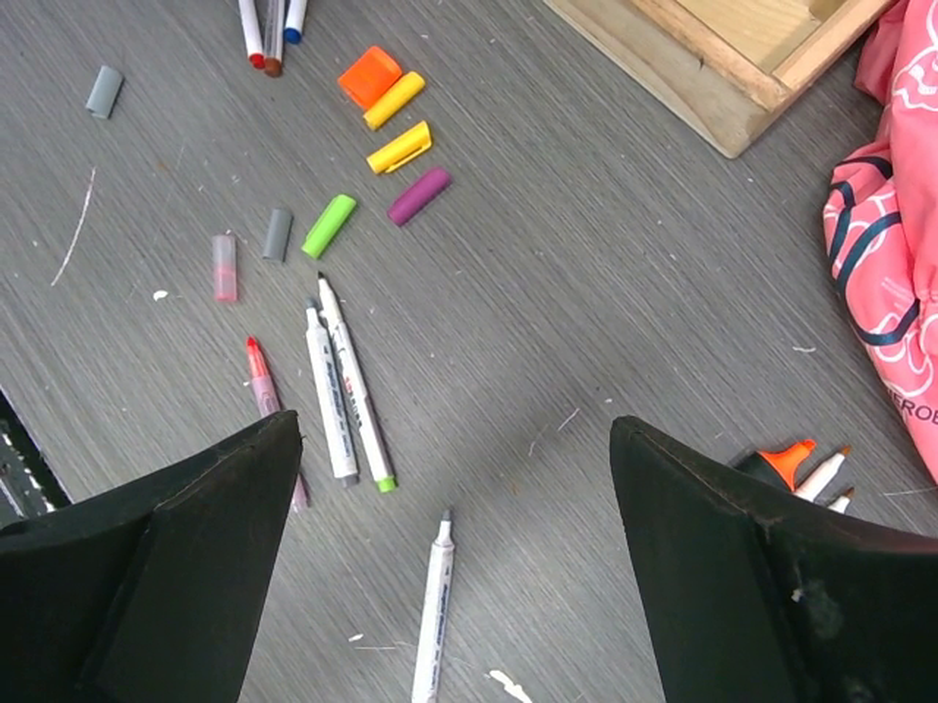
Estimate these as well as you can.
<question>How wide must the gripper open to fit around the orange cap at x=373, y=73?
[A] 34 millimeters
[B] 19 millimeters</question>
<answer>A</answer>
<question>Estimate how far the orange cap at x=373, y=73 lies from the white-barrelled pen at x=444, y=563 in the physical scene.
[A] 287 millimeters
[B] 131 millimeters</question>
<answer>A</answer>
<question>Could you estimate how far the orange cap at x=373, y=73 is from the camera?
[A] 343 millimeters
[B] 541 millimeters
[C] 854 millimeters
[D] 217 millimeters</question>
<answer>A</answer>
